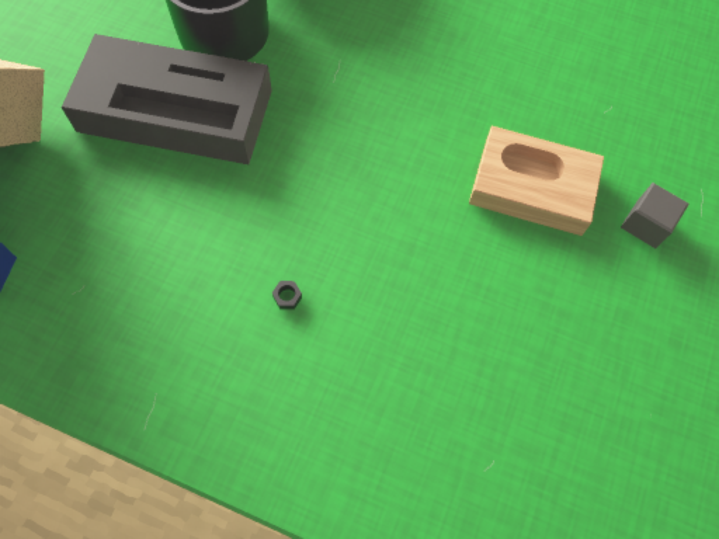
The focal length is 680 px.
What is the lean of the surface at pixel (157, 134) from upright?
0 degrees
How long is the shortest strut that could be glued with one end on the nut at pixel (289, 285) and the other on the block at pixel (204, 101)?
74 millimetres
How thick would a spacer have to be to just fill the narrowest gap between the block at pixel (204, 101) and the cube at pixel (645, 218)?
204 millimetres
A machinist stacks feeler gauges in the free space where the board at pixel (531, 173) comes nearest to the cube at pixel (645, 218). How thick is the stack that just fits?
19 millimetres
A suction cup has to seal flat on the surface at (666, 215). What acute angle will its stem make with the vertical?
0 degrees
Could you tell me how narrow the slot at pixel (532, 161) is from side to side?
18 millimetres
